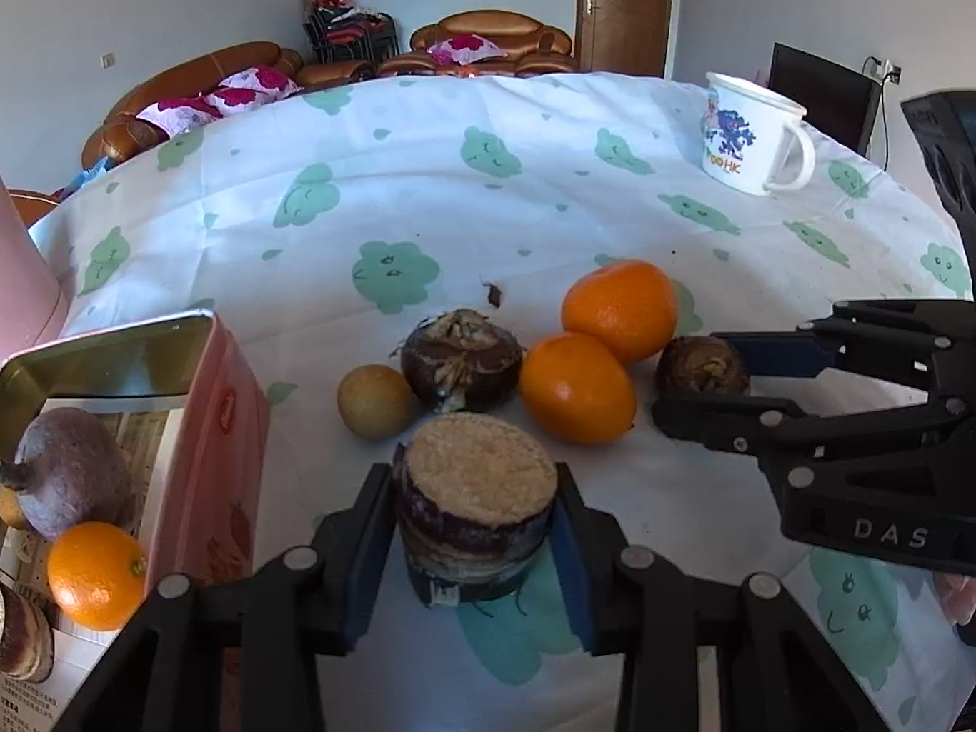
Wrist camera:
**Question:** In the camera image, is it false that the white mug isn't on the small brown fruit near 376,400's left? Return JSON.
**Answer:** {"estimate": "no"}

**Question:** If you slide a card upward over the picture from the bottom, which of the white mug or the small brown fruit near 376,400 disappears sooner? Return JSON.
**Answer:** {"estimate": "the small brown fruit"}

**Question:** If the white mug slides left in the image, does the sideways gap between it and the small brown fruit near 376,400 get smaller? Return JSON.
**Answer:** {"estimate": "yes"}

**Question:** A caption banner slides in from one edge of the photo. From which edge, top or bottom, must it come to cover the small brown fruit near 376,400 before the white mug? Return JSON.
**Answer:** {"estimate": "bottom"}

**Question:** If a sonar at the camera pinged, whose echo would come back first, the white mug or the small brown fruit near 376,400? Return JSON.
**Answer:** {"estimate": "the small brown fruit"}

